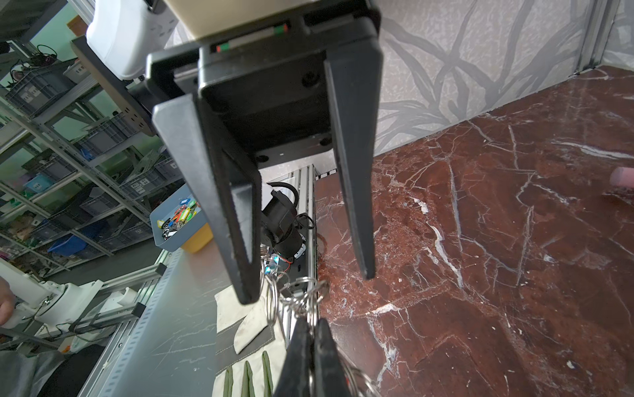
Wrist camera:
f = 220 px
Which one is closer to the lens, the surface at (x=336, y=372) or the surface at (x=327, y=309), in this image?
The surface at (x=336, y=372)
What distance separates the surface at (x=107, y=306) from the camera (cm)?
68.4 cm
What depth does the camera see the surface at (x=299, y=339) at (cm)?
7.7 cm
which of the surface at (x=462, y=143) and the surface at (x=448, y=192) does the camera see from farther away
The surface at (x=462, y=143)
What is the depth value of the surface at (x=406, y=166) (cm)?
55.0 cm
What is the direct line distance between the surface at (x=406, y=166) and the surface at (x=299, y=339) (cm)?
54.6 cm
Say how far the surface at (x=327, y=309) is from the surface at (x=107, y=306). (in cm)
72.2 cm
